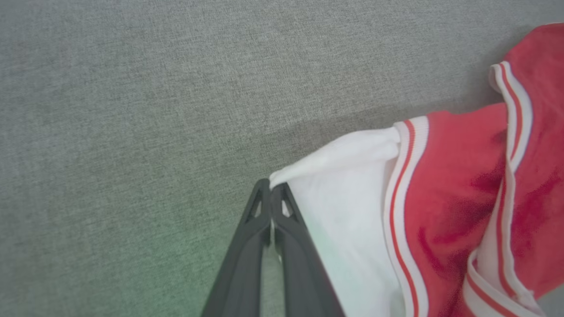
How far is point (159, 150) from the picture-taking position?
133mm

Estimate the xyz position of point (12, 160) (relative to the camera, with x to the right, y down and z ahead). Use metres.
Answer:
(-0.147, 0.001, 0.118)

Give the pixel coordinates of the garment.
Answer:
(354, 206)

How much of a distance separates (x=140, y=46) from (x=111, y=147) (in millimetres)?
67

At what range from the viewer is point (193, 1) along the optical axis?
15.9cm

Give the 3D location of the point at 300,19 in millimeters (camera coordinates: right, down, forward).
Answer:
(14, -101, 172)

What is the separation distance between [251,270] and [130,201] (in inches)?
3.82

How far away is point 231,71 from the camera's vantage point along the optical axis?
0.499 feet

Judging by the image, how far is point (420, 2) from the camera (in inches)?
7.99

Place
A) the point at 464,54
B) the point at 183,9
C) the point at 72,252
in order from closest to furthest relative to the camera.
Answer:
the point at 72,252 → the point at 183,9 → the point at 464,54

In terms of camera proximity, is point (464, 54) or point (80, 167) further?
point (464, 54)

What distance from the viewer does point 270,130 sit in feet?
0.486

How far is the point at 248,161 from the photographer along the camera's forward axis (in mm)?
141

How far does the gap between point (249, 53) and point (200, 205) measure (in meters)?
0.103

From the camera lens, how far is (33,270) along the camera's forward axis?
0.110 meters

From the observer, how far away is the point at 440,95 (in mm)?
182

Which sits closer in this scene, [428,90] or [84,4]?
[84,4]

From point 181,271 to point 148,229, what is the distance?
0.029 meters
